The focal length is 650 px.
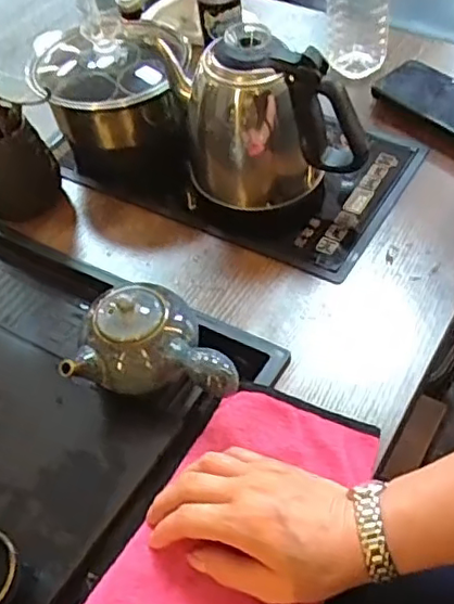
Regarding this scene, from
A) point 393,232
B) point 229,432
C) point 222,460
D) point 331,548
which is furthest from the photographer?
point 393,232

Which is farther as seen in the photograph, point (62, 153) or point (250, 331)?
point (62, 153)

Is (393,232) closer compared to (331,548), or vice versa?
(331,548)

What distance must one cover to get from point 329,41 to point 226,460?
1.784ft

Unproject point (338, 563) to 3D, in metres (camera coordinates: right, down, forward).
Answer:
(0.069, 0.162, 0.392)

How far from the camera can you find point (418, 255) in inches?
23.58

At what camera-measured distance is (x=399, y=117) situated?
2.339 feet

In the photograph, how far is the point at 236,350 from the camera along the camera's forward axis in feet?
1.84

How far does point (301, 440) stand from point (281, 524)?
0.10 m

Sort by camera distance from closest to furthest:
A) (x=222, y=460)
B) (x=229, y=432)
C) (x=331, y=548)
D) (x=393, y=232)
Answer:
(x=331, y=548) → (x=222, y=460) → (x=229, y=432) → (x=393, y=232)

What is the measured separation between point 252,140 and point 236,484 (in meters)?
0.35

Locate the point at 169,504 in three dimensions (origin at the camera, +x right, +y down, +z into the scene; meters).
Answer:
(-0.036, 0.133, 0.425)

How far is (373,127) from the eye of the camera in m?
0.72

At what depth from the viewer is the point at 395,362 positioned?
21.36 inches

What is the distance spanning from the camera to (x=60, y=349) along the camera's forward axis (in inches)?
22.84

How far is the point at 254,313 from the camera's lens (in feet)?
1.88

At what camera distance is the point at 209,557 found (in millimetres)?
423

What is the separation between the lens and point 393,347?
548 mm

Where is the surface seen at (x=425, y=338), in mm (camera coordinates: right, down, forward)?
(171, 32, 544)

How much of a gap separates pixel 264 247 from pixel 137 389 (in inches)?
7.52

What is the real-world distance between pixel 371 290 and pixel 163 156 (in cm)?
29.7

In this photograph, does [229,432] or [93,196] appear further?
[93,196]

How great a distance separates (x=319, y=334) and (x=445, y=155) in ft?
0.87
